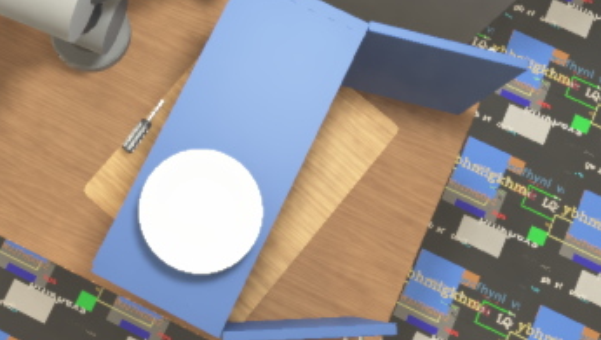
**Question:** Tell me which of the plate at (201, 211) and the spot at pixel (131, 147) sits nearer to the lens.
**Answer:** plate at (201, 211)

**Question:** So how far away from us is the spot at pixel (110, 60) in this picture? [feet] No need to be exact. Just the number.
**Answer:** 5

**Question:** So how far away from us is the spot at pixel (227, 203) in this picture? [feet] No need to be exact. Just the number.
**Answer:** 4

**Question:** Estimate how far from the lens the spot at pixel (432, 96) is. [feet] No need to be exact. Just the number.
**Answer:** 5

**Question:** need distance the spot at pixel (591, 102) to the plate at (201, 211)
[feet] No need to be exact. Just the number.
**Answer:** 5

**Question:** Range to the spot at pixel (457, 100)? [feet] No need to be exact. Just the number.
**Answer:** 5

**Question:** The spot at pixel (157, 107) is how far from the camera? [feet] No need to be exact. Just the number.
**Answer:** 5

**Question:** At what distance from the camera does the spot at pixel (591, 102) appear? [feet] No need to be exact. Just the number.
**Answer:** 8

